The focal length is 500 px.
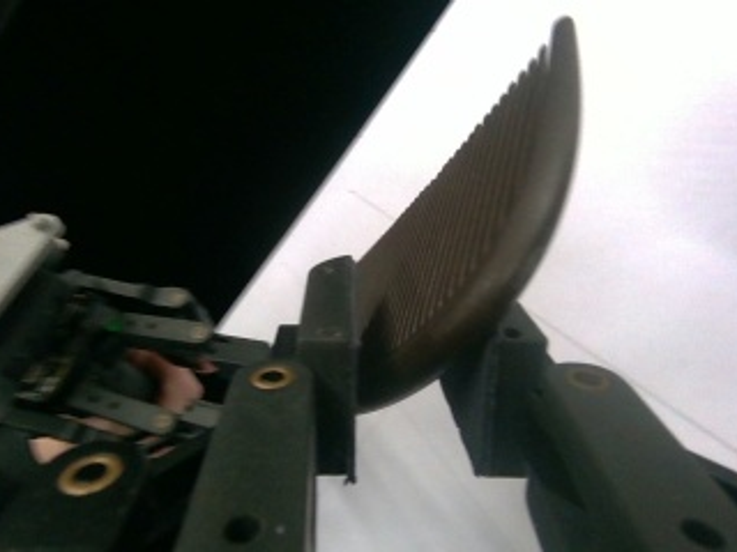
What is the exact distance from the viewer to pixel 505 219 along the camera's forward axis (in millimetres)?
73

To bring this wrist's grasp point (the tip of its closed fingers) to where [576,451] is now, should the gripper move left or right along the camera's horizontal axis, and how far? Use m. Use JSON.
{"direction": "right", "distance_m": 0.021}

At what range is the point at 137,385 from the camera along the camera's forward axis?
24.4cm

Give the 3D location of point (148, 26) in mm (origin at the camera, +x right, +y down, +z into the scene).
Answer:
(-380, -431, 845)

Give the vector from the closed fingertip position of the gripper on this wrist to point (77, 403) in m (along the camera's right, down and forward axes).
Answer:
(-0.122, 0.043, 0.084)

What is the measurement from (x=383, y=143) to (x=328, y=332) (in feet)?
1.372

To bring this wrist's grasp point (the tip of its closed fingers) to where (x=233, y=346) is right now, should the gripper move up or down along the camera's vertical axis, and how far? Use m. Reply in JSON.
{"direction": "down", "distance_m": 0.022}

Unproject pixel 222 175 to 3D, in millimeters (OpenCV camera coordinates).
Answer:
(-297, -203, 1002)

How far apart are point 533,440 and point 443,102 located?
0.395 meters

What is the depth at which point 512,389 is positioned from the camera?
3.14 inches

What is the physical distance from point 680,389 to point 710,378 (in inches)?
0.46

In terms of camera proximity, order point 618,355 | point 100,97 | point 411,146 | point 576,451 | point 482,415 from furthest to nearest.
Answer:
point 100,97
point 411,146
point 618,355
point 482,415
point 576,451

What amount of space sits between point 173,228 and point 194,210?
5.6cm

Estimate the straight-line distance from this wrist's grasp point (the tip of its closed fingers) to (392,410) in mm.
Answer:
222

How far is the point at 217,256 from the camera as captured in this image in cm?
106.7

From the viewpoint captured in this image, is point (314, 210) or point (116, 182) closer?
point (314, 210)

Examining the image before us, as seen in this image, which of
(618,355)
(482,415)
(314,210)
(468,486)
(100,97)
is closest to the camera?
(482,415)

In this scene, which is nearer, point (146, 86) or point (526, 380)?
point (526, 380)

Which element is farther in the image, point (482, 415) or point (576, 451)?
point (482, 415)

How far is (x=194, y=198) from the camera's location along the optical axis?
99.5 cm

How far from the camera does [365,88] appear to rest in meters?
1.070

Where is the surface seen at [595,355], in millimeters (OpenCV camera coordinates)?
(108, 38, 242)

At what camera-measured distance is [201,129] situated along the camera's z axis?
37.37 inches

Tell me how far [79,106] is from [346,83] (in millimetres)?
509

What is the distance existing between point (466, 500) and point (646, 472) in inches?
8.77

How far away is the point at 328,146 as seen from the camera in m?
1.078

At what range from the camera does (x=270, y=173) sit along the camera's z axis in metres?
1.043
